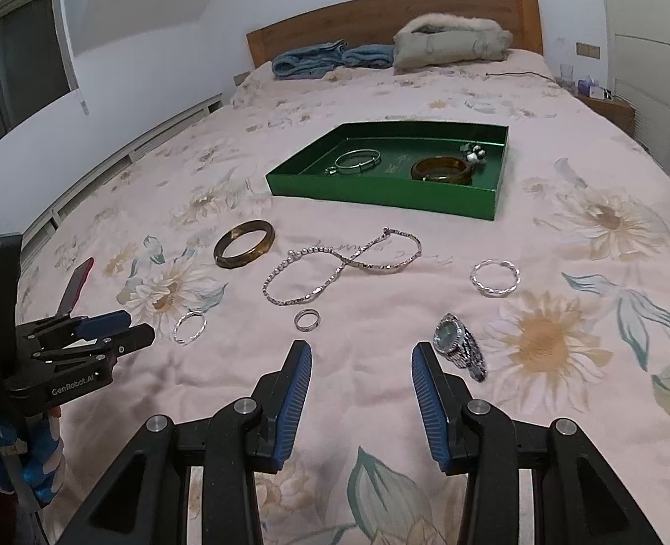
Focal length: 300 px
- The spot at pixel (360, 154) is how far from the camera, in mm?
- 456 millimeters
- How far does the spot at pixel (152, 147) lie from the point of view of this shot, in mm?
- 1639 millimeters
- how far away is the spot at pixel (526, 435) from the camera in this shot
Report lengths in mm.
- 62 millimeters
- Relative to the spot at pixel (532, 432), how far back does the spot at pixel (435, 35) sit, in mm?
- 907 millimeters
